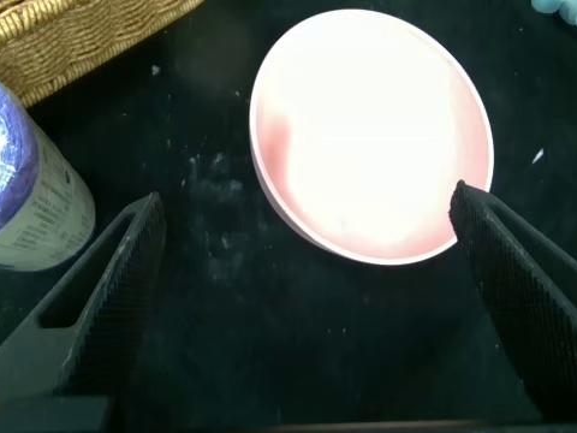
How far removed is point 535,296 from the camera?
83 millimetres

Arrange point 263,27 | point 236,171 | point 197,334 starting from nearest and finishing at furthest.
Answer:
1. point 197,334
2. point 236,171
3. point 263,27

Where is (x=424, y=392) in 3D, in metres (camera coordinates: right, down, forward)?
(0.095, 0.122, 0.272)

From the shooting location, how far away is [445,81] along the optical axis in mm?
247

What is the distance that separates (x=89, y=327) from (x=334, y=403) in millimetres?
219

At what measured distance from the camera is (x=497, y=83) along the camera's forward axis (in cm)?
34.5

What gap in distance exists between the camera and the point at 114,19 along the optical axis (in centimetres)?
22.2

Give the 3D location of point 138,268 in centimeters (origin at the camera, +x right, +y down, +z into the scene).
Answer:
(-3.7, 1.3, 9.4)

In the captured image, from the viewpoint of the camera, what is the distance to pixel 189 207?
249mm

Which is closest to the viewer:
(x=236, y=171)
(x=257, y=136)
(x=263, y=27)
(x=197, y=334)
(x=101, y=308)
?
(x=101, y=308)

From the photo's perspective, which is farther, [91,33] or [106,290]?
[91,33]

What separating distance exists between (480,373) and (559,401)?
0.24 metres

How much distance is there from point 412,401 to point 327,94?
21.7cm

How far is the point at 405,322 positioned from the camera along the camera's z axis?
0.28m

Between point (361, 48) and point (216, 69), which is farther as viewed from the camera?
point (216, 69)

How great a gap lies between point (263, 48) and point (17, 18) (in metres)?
0.16

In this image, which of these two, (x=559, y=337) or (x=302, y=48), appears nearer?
(x=559, y=337)

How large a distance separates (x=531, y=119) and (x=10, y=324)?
1.384 feet

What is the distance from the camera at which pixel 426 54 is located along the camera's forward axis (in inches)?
9.55

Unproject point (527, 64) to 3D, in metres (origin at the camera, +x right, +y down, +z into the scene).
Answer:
(0.219, -0.140, 0.360)

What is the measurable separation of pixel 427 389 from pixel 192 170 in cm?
22.0

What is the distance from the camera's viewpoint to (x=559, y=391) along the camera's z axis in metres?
0.08

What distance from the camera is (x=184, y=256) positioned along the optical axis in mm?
243
